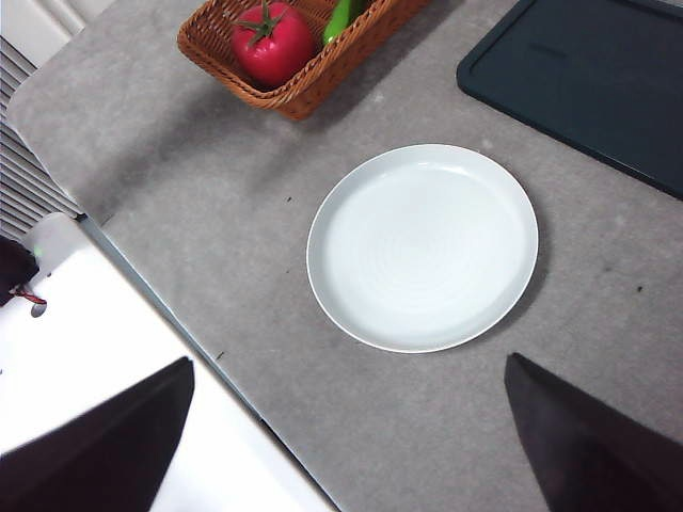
Compared with the jaws, is the round white plate at pixel x=424, y=249 on the left or the right? It's right for the round white plate at pixel x=424, y=249.
Give the horizontal offset in the image from the fingertips to the glossy round red tomato at pixel x=272, y=44. (Unit: cm) Looks like 7.6 cm left.
What's the left/right, up/down, in/out move that gets the jaws onto the brown woven wicker basket at pixel x=311, y=88? (Unit: cm) Approximately 3.8 cm left, 5.4 cm up and 39.1 cm forward.
How far should the end effector advance along its axis to be level with the round white plate at pixel x=424, y=249? (Unit: cm) The round white plate at pixel x=424, y=249: 26.7 cm.
With 20 cm more along my pointing direction, would I still be short of the glossy round red tomato at pixel x=272, y=44? Return a boolean. true
If I want the jaws centered on the glossy round red tomato at pixel x=272, y=44 vertically in the wrist view, how far up or down do I go? (Unit: cm) 9.3 cm up in the wrist view.
